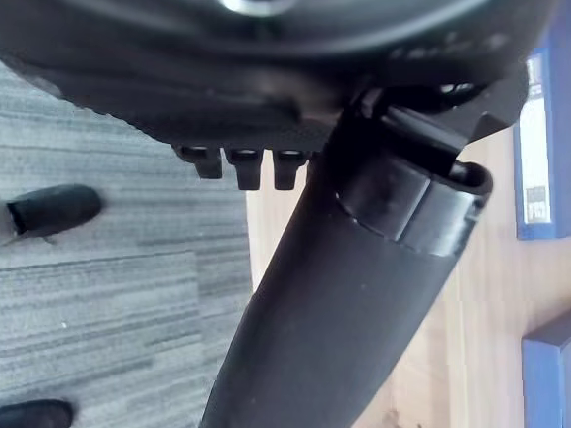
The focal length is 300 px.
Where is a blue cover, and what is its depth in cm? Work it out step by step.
Pixel: (556, 132)
Endpoints: (556, 19), (556, 237)
Size in the image = 237 - 19 = 218 px
Actual size: about 23.2 cm
Depth = focal length * actual size / size in the image = 300 * 23.2 / 218 = 31.9 cm
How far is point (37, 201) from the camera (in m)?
0.456
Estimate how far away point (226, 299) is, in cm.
63.0
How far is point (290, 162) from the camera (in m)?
0.122
